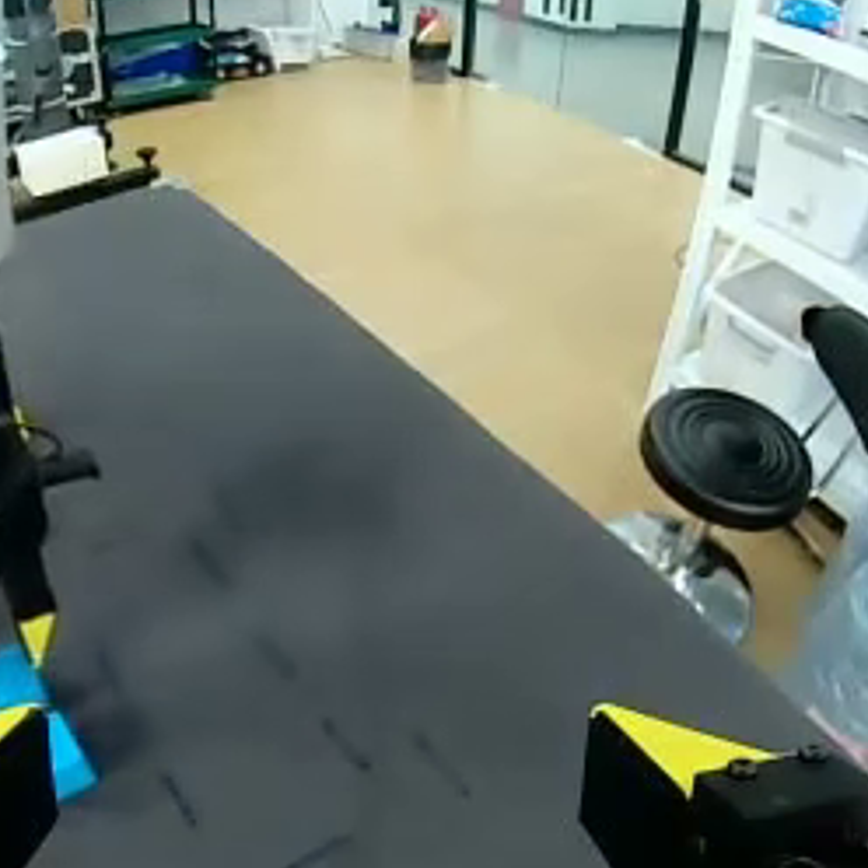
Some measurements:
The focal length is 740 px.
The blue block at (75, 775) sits 0.309 metres from the camera.
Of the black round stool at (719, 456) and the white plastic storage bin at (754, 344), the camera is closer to the black round stool.
